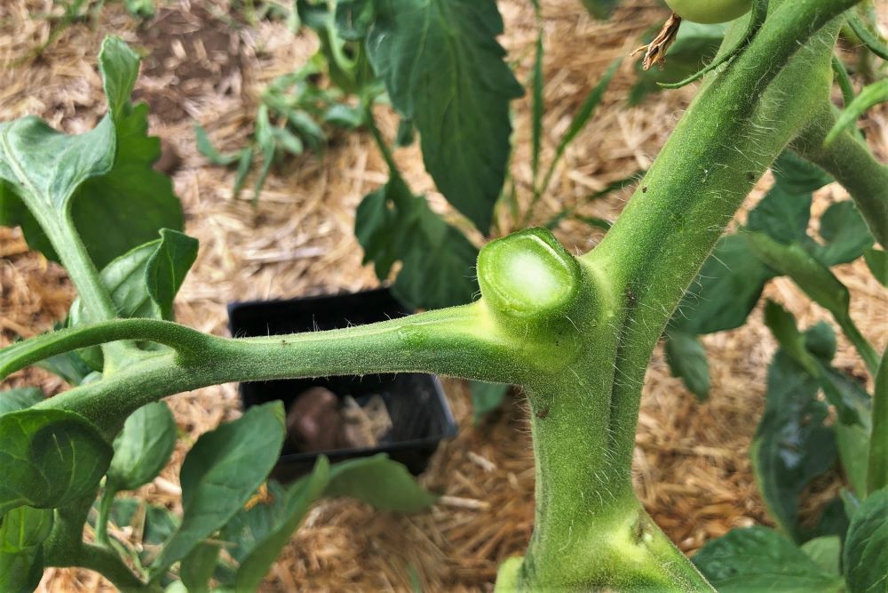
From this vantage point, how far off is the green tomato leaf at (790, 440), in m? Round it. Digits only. 0.46
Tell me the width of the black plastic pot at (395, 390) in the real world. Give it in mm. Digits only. 112
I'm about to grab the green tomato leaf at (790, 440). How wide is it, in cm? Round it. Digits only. 3
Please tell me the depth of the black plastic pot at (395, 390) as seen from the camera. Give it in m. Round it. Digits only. 0.57
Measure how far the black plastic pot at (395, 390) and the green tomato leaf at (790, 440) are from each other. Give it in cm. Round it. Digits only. 19
